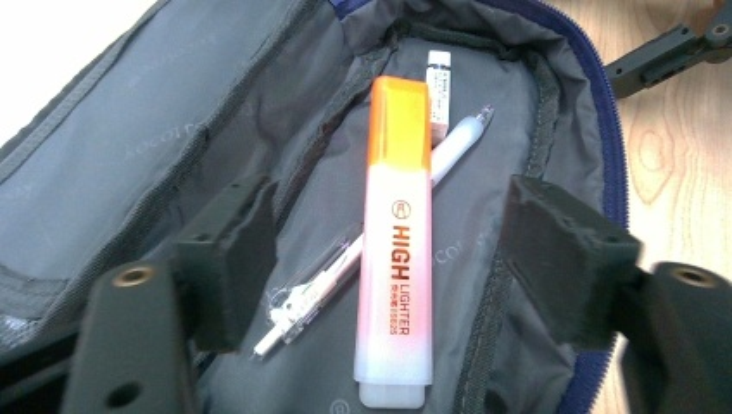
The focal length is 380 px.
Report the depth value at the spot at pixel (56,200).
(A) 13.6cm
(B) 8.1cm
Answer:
A
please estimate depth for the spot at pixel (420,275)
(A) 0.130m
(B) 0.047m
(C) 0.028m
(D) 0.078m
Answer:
A
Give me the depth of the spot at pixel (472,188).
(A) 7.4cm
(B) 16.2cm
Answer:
B
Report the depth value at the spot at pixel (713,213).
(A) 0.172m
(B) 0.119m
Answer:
A
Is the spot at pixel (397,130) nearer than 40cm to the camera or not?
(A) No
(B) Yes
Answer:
B
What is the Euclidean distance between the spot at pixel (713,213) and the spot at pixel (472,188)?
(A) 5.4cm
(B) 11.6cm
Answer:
B
